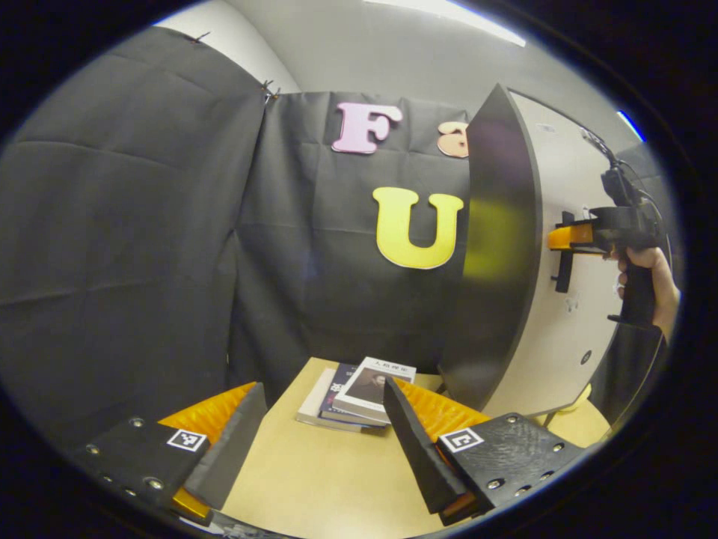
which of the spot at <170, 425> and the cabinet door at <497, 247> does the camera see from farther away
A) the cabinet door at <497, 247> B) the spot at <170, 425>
A) the cabinet door at <497, 247>
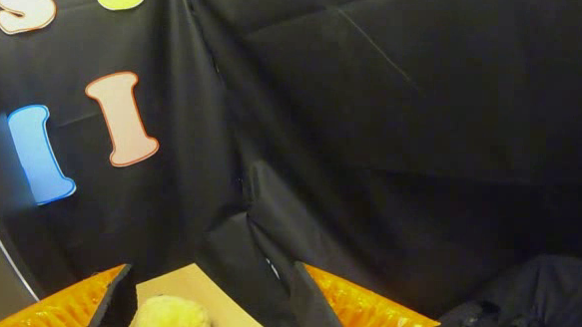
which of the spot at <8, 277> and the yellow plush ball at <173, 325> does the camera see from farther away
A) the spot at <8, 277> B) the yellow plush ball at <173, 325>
B) the yellow plush ball at <173, 325>
